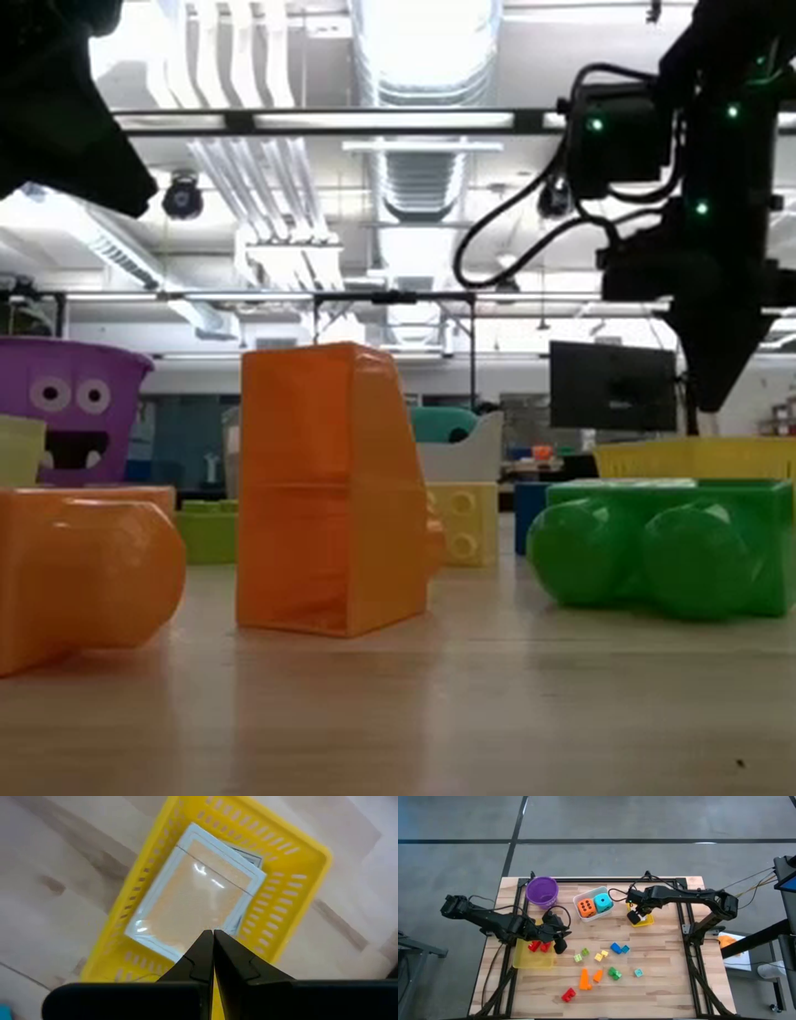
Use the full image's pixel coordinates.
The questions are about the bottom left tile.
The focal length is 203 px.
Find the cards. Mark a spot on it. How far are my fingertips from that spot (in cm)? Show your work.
Where the fingertips would meet: pixel (217, 941), depth ≈ 10.9 cm
Cards: pixel (186, 902), depth ≈ 14.4 cm
Ahead = object depth - fingertip depth = 14.4 - 10.9 = 3.5 cm
Right of the fingertips ≈ -1.9 cm
Down from the fingertips ≈ -2.2 cm
Total distance = √(ahead² + right² + down²) = √(3.5² + (-1.9)² + (-2.2)²) = 4.5 cm
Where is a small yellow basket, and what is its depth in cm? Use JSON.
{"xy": [292, 877], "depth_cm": 15.8}
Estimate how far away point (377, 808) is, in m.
0.195
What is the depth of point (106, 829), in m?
0.167
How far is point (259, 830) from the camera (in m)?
0.144
